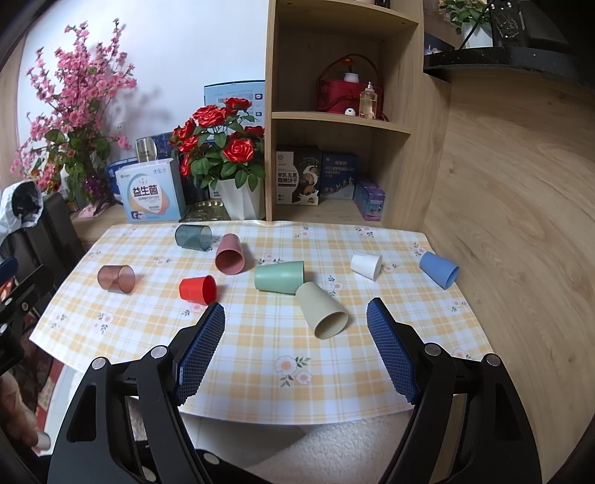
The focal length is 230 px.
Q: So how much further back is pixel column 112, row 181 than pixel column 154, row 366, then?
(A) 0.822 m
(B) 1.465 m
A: A
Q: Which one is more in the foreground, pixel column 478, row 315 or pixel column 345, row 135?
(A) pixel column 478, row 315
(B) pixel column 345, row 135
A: A
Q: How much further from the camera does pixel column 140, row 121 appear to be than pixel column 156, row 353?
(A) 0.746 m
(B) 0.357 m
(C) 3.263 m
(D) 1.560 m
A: A
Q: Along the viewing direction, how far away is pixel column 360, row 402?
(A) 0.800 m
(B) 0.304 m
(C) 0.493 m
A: B
